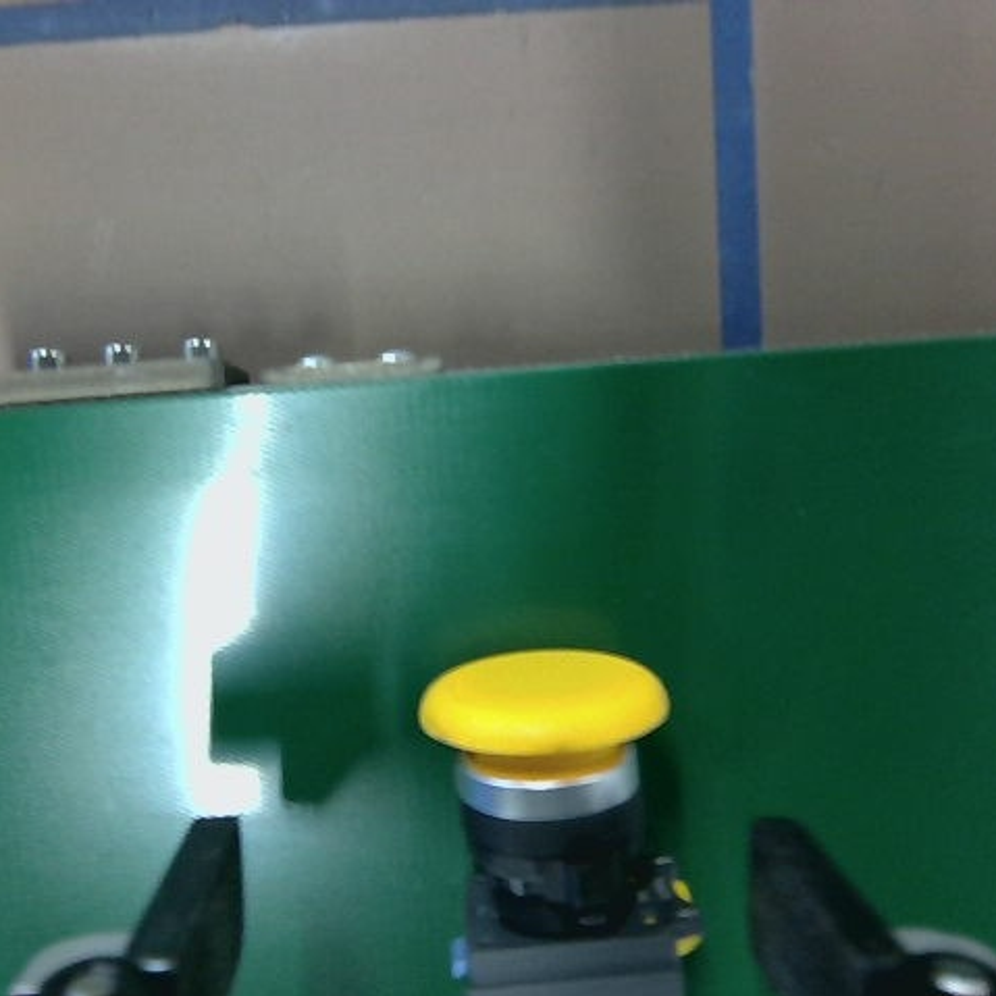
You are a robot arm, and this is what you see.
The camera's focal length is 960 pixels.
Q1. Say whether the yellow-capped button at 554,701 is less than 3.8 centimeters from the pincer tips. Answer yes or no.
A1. Yes.

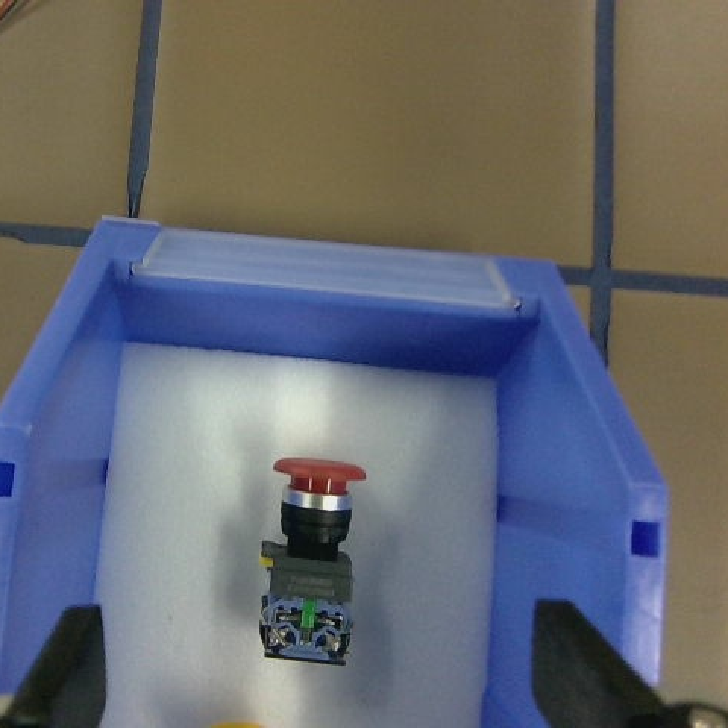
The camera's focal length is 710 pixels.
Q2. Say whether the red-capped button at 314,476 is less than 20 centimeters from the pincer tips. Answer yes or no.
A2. Yes.

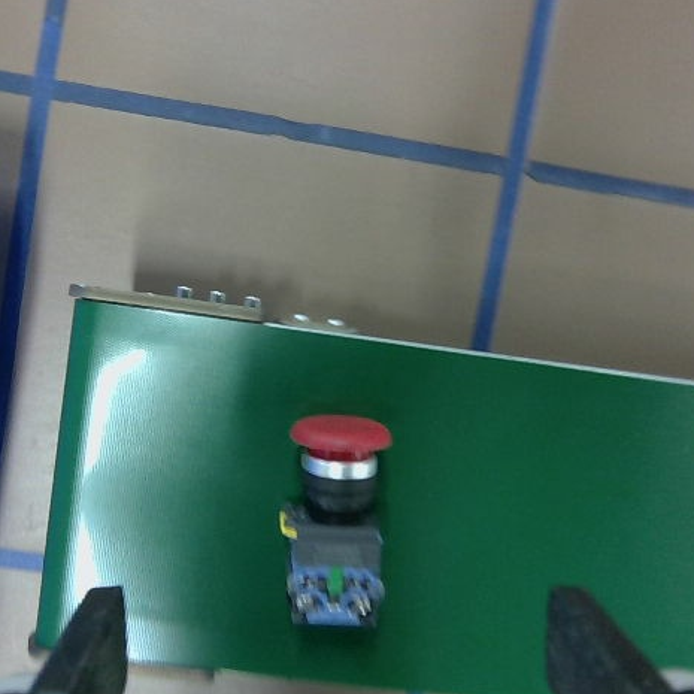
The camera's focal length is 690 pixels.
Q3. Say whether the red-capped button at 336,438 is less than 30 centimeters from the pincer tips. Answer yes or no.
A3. Yes.

